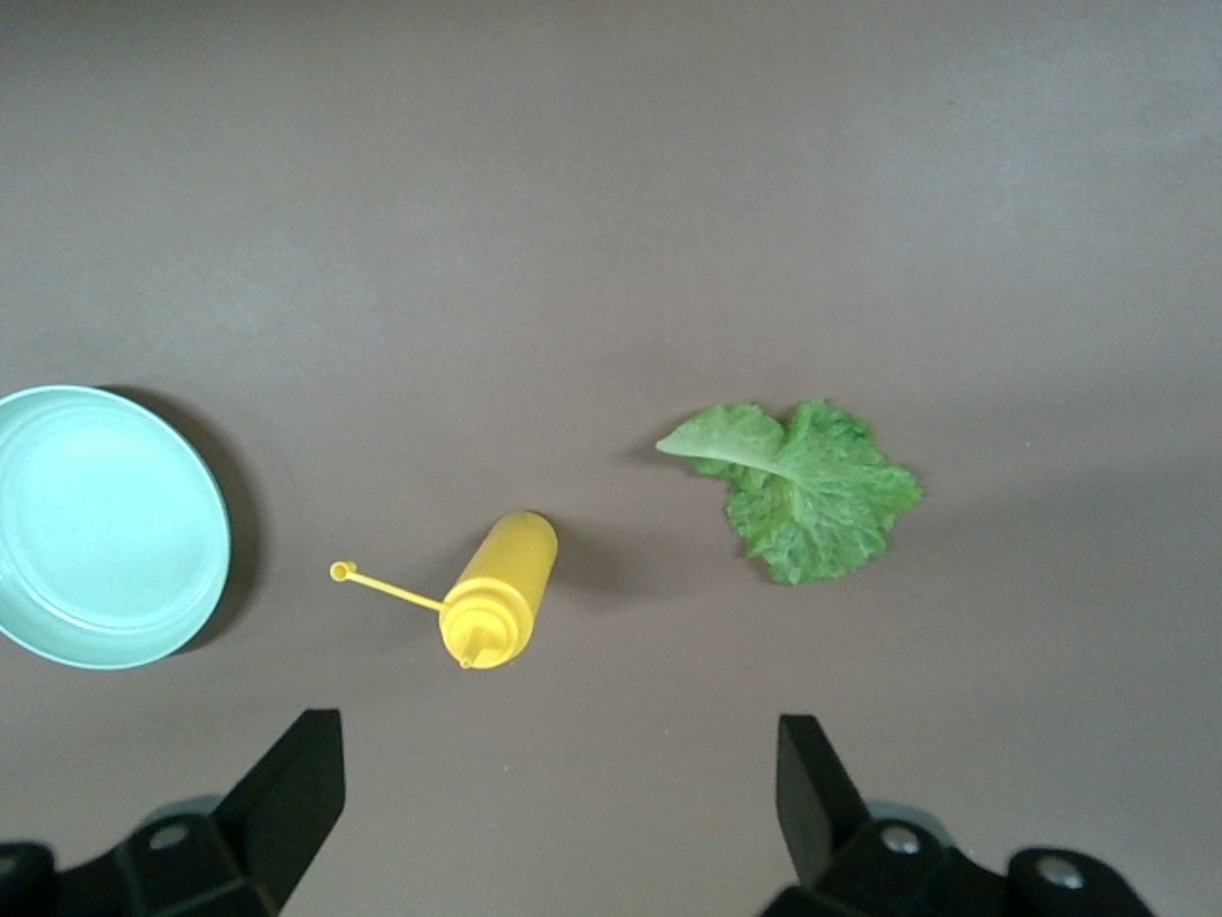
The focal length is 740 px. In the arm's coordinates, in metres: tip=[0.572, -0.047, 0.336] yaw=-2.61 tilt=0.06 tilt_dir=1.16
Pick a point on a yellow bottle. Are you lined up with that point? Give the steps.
Yellow bottle: at (489, 610)
Spot straight below the gripper: (620, 473)
Error right in the image ≈ -0.060 m
Error up in the image ≈ -0.043 m
Image right, in the arm's axes = (cos(yaw), sin(yaw)) = (cos(-2.61), sin(-2.61)) = (-0.862, -0.507)
Image up, in the arm's axes = (-sin(yaw), cos(yaw)) = (0.507, -0.862)
Move = error right · image right + error up · image up = -0.060 · (-0.862, -0.507) + (-0.043) · (0.507, -0.862) = (0.030, 0.067) m
Target = tip + move = (0.572, -0.047) + (0.030, 0.067) = (0.602, 0.020) m
Distance to move = √(0.030² + 0.067²) = 0.073 m
Lined up (within 0.02 m)? 0.073 ≥ 0.02, so no
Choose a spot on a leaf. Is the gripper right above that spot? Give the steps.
Leaf: at (816, 497)
Spot straight below the gripper: (620, 473)
Error right in the image ≈ 0.127 m
Error up in the image ≈ -0.013 m
Image right, in the arm's axes = (cos(yaw), sin(yaw)) = (cos(-2.61), sin(-2.61)) = (-0.862, -0.507)
Image up, in the arm's axes = (-sin(yaw), cos(yaw)) = (0.507, -0.862)
Move = error right · image right + error up · image up = 0.127 · (-0.862, -0.507) + (-0.013) · (0.507, -0.862) = (-0.116, -0.053) m
Target = tip + move = (0.572, -0.047) + (-0.116, -0.053) = (0.456, -0.100) m
Distance to move = √((-0.116)² + (-0.053)²) = 0.128 m
Lined up (within 0.02 m)? 0.128 ≥ 0.02, so no
